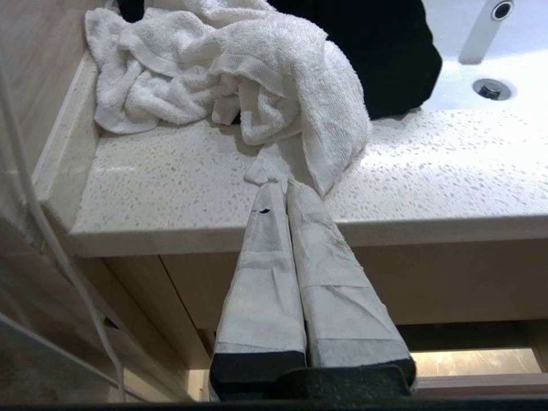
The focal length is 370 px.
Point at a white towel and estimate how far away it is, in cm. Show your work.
Location: (224, 52)
Edges: (86, 29), (369, 132)
Apparent size = sqrt((369 - 86)**2 + (132 - 29)**2) = 301 px
Real size ~ 29.1 cm
Depth = focal length * real size / apparent size = 370 * 29.1 / 301 = 35.8 cm
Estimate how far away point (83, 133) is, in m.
0.326
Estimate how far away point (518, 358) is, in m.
0.837
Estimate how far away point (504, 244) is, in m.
0.388
